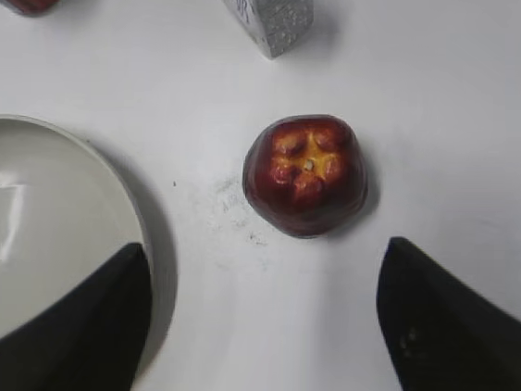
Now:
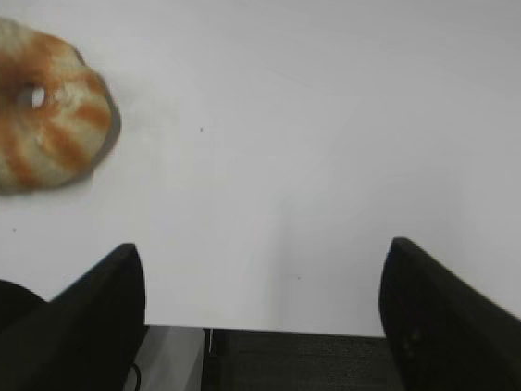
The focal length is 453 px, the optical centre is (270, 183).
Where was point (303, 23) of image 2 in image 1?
out of view
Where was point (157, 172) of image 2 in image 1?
out of view
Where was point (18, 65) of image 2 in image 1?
out of view
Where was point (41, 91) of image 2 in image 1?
out of view
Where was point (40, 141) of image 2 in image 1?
out of view
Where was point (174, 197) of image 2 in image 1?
out of view
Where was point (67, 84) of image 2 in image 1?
out of view
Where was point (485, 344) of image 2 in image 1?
on the gripper
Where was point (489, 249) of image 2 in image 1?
out of view
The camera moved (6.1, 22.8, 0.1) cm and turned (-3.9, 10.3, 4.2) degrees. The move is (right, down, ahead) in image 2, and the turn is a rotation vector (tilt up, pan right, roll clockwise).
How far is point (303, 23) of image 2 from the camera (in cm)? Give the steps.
In image 1: out of view, so can't triangulate
Depth by eye ≈ 28.7 cm
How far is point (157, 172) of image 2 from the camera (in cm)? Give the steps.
In image 1: out of view, so can't triangulate
Depth by eye ≈ 28.6 cm
